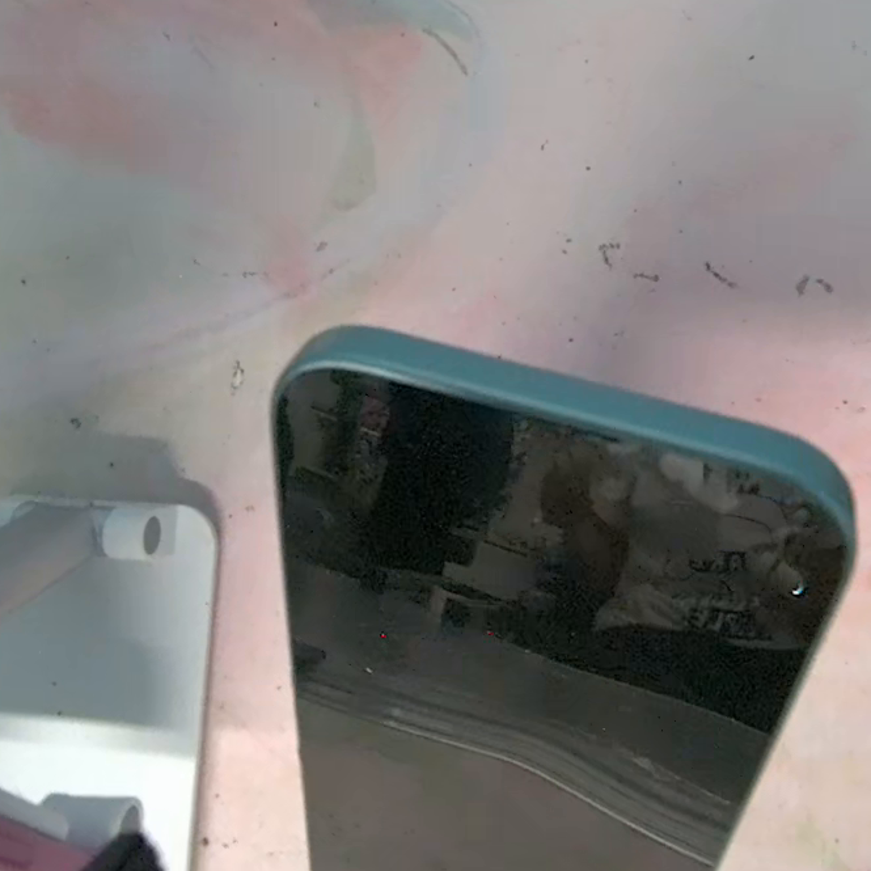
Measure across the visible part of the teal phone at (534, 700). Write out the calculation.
Actual size ≈ 7.1 cm
Edge pixels: (292, 639), (764, 758)
Size in pixels = sqrt((764 - 292)^2 + (758 - 639)^2) = 487 px
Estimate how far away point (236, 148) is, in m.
0.260
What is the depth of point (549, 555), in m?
0.111
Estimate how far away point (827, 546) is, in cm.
9.8
